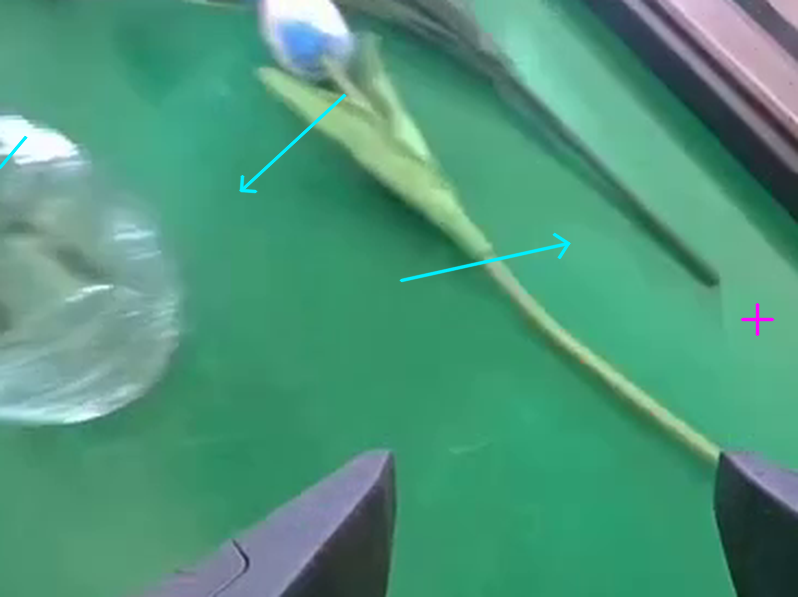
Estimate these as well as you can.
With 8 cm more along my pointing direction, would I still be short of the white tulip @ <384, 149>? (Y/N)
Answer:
Y
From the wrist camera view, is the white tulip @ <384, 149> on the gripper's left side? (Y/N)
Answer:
Y
